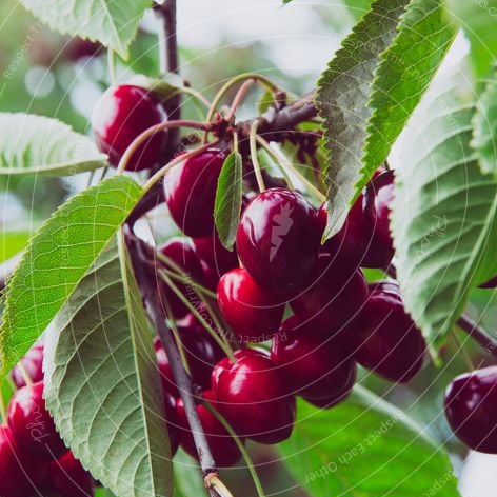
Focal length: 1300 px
Checking: how far is the dark red cherry @ 279,240 from my camera right now? approx. 291 mm
Tell me if the dark red cherry @ 279,240 would slide into a 38 mm opening without touching the sides. Reply YES or NO. YES
how far away is the large green leaf @ 112,386 from the green leaf @ 392,80 approx. 103 mm
For this photo, is the large green leaf @ 112,386 or the green leaf @ 392,80 closer to the camera? the green leaf
